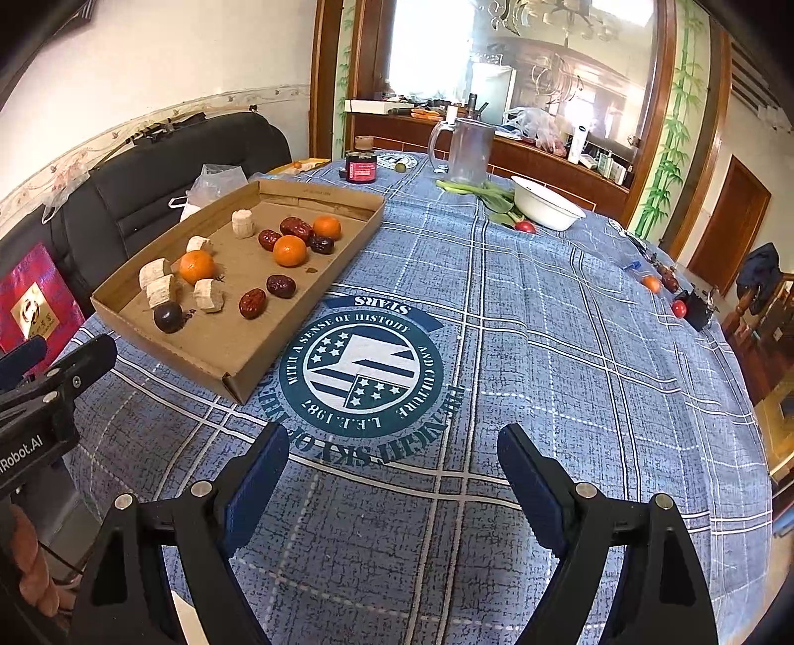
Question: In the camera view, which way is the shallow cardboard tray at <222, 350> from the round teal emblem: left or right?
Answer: Left

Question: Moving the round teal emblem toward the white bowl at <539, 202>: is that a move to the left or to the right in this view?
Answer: Right

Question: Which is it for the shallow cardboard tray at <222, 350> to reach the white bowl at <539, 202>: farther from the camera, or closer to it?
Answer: Farther

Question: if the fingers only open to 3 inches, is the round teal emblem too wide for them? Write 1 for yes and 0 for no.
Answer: 1

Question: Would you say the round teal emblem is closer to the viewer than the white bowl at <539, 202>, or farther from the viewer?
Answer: Closer

